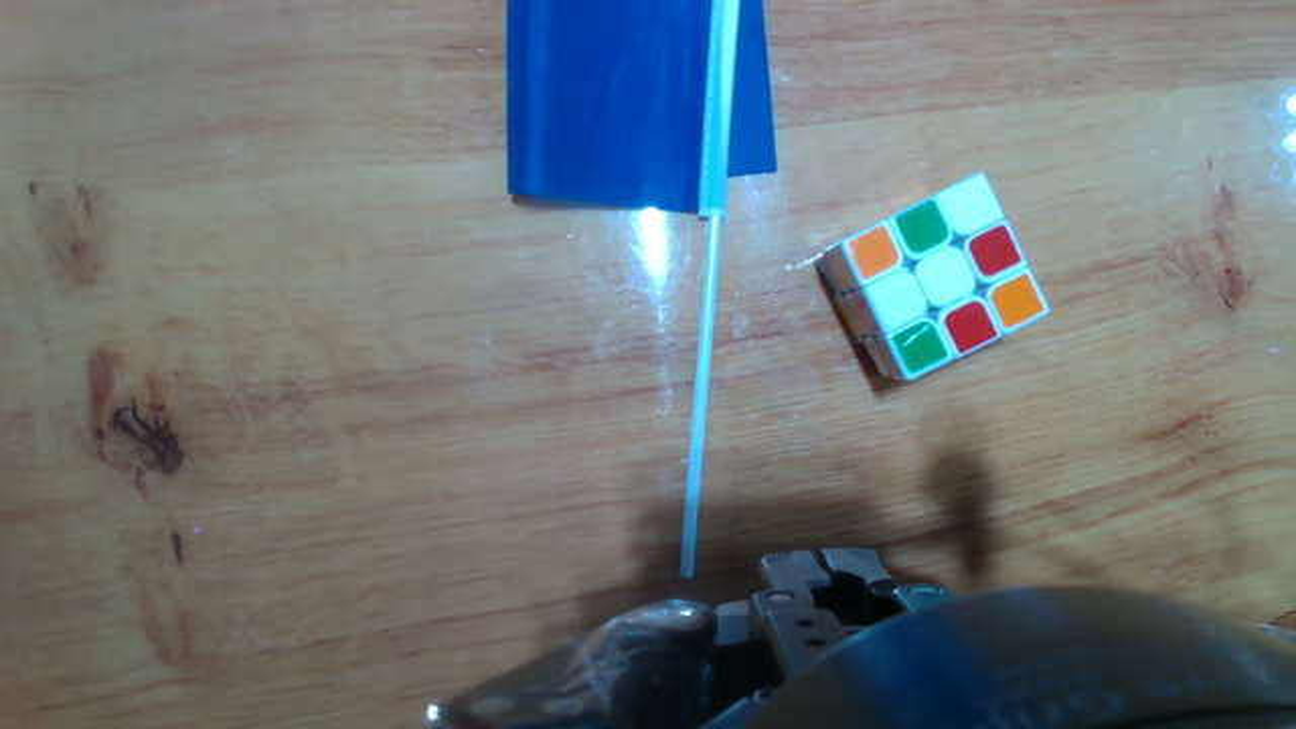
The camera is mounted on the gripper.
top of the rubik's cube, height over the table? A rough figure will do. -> 0.06 m
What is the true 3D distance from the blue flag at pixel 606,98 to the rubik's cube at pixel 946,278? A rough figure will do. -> 0.15 m
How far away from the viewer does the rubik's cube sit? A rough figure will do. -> 0.32 m
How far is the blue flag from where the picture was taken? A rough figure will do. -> 0.37 m
